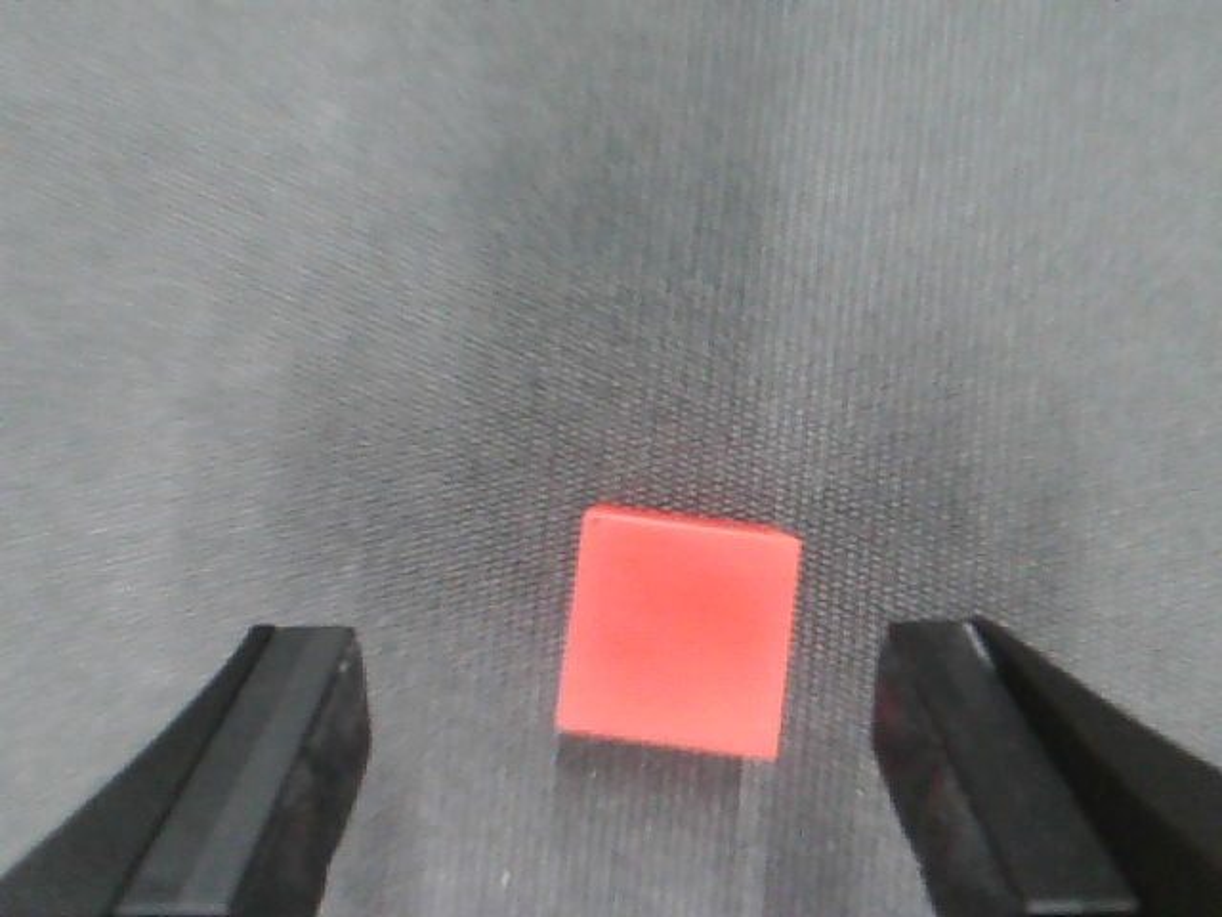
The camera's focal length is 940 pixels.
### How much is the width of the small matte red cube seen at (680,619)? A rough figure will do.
3 cm

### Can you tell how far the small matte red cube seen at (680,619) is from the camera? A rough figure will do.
14 cm

